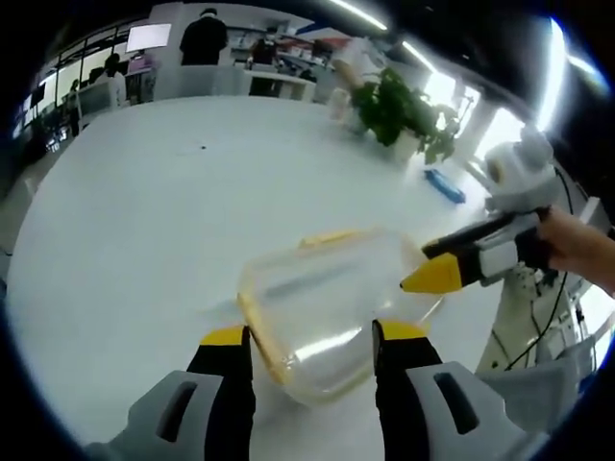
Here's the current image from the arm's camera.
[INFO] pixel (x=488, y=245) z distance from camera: 0.107m
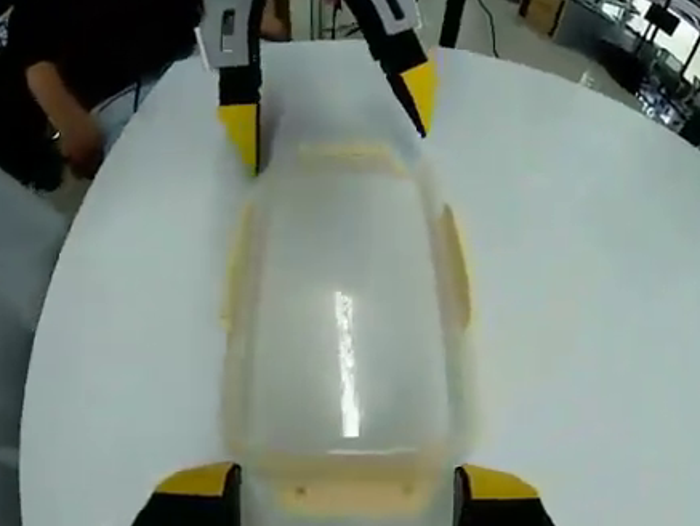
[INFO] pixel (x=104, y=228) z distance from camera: 0.187m
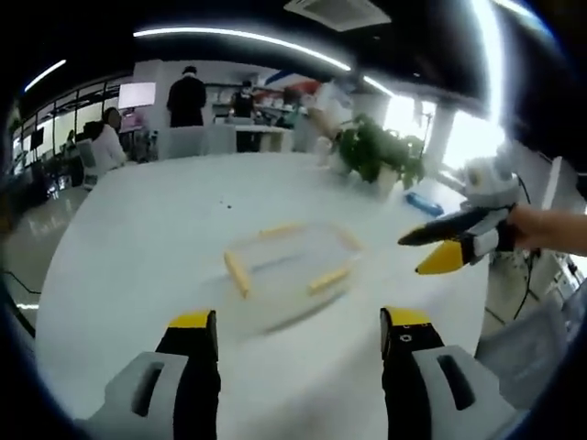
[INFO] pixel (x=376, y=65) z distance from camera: 3.086m
